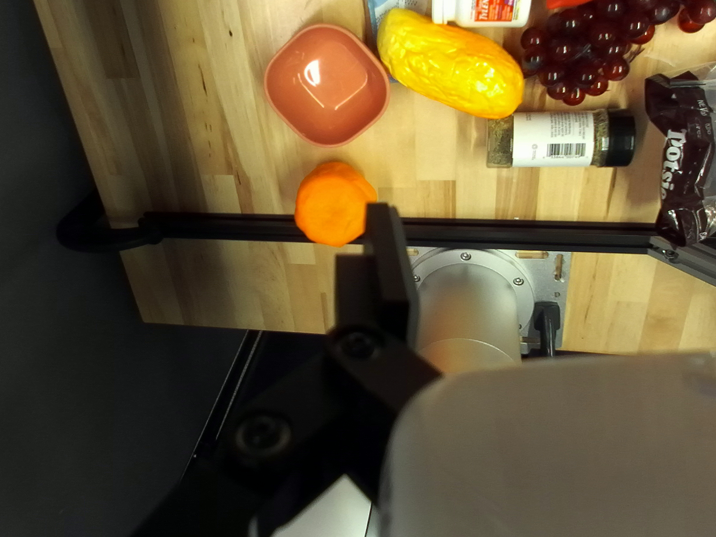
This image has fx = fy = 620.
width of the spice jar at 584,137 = 1.6 in
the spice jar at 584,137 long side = 4.1 in
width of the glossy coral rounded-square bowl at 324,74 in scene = 3.7 in
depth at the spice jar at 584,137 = 18.2 in
